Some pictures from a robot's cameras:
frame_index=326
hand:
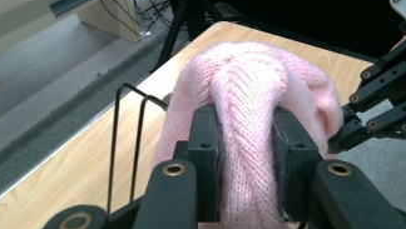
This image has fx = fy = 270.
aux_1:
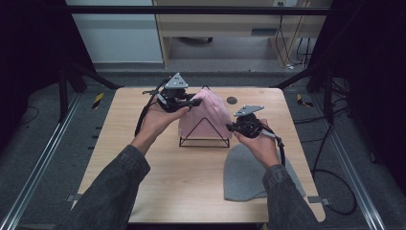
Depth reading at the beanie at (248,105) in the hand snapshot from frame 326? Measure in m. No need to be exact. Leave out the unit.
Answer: 0.09
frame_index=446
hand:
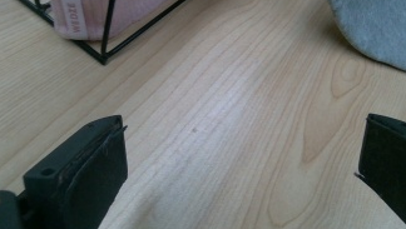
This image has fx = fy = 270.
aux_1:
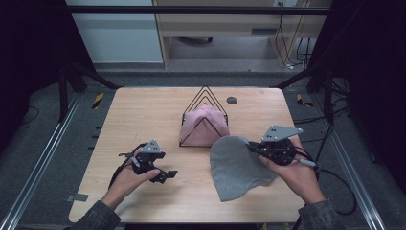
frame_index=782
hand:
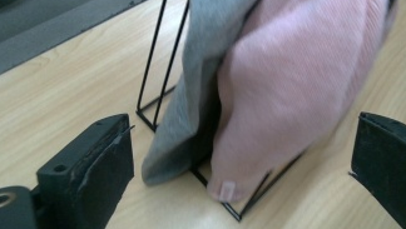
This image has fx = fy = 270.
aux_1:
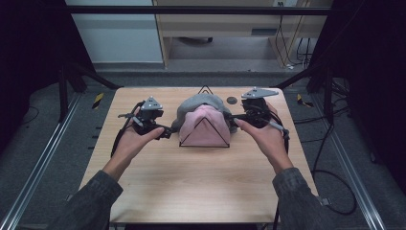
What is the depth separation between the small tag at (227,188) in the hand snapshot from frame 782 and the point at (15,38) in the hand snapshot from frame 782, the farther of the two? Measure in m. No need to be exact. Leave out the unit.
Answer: 1.08
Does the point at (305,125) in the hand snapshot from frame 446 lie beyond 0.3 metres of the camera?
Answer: no
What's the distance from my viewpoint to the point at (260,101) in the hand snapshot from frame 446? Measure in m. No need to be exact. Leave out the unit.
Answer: 0.18
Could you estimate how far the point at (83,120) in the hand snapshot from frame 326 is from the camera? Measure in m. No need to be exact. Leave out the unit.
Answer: 1.25
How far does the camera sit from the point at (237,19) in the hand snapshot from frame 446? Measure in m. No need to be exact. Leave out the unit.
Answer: 0.21
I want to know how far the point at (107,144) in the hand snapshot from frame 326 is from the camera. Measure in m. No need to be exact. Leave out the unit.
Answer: 0.40
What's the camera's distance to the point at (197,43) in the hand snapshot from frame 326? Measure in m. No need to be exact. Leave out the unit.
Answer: 0.55
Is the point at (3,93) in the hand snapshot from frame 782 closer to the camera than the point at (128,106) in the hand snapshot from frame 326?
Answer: yes
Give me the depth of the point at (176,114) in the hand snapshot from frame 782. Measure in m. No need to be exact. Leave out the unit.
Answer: 0.18
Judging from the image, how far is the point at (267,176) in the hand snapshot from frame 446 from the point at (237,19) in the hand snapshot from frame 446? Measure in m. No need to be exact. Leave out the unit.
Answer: 0.12
